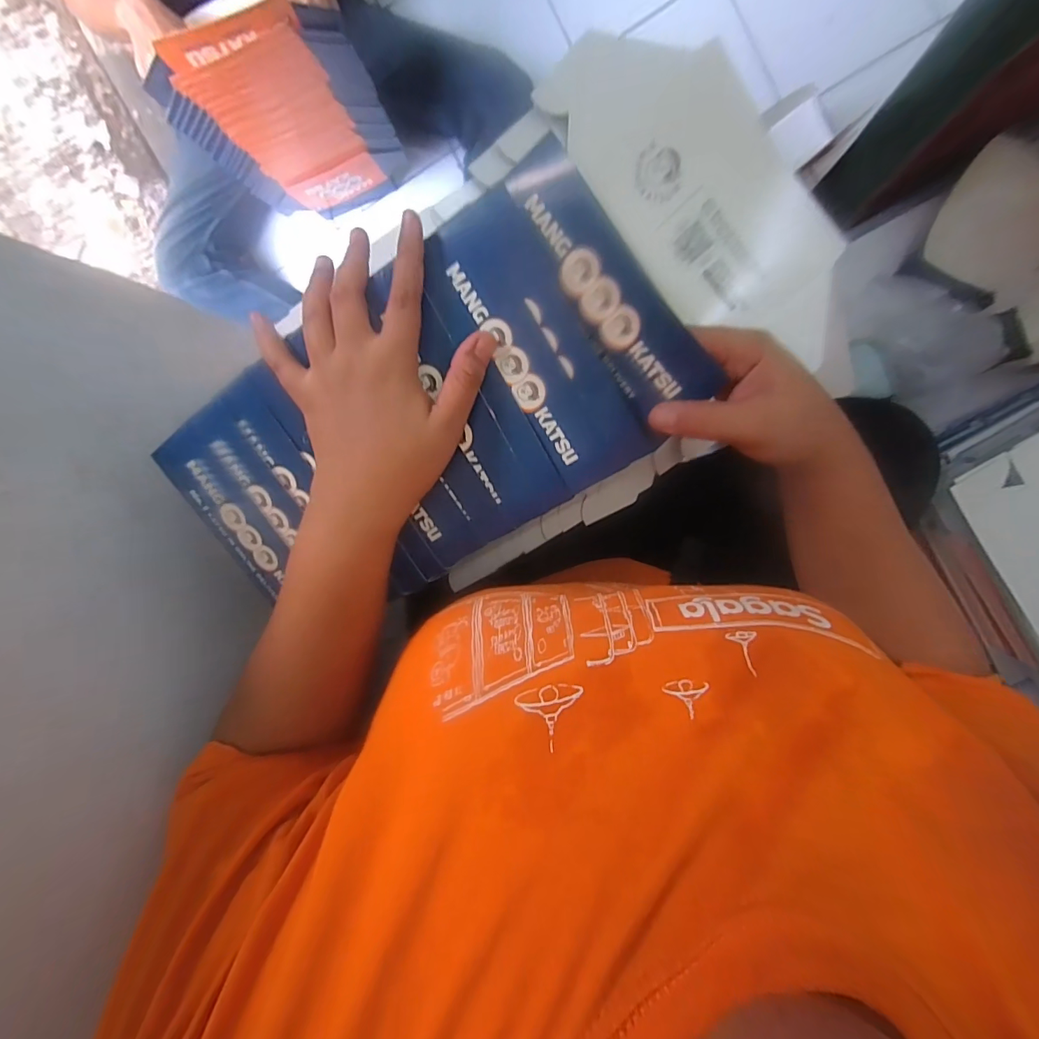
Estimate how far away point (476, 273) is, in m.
0.29
